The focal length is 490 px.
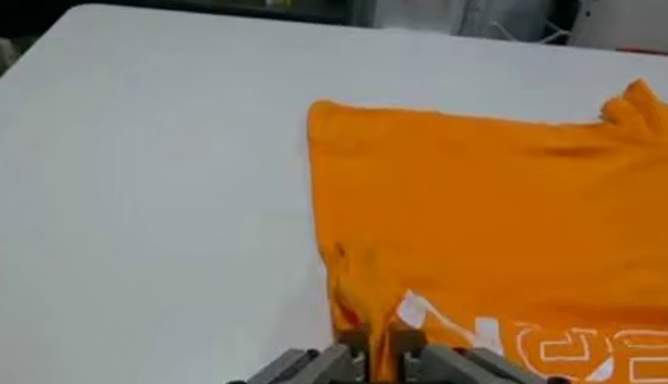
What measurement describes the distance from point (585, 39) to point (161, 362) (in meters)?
2.239

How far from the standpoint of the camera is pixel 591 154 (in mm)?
459

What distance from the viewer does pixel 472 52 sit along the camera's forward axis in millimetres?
637

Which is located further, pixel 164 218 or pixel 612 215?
pixel 612 215

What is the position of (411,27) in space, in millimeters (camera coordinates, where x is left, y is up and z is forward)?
(-257, 537, 1640)

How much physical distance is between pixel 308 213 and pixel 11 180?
21.3 cm

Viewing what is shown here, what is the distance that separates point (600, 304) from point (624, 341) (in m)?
0.030

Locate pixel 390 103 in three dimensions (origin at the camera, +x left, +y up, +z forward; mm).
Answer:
(-58, 89, 506)

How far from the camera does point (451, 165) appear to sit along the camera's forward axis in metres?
0.422

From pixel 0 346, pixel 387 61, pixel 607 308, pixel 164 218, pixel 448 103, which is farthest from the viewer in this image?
pixel 387 61

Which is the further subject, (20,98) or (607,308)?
(20,98)

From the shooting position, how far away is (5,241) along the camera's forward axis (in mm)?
312

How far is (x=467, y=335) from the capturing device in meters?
0.277

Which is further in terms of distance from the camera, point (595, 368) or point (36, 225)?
point (36, 225)

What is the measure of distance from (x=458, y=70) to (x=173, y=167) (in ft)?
1.190

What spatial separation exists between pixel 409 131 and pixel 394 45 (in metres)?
0.220

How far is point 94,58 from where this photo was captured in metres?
0.518

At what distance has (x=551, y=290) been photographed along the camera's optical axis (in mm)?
313

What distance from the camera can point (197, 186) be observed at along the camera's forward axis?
0.371 metres

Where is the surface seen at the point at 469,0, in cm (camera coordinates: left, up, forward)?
(-52.0, 72.7, 189.9)

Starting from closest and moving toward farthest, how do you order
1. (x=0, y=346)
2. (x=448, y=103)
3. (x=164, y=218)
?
(x=0, y=346)
(x=164, y=218)
(x=448, y=103)

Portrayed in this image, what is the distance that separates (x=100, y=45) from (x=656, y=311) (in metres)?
0.568

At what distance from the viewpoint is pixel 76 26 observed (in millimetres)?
579
